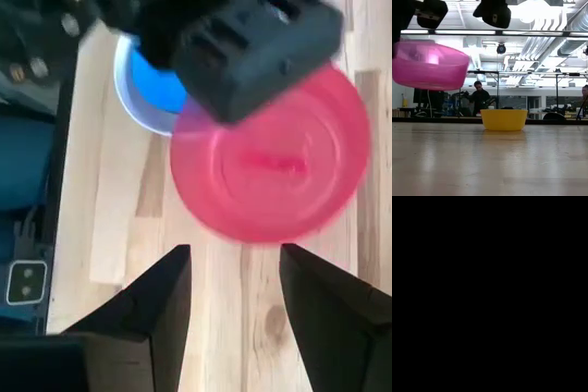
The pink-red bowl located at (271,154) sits 146 mm from the gripper's fingertips.
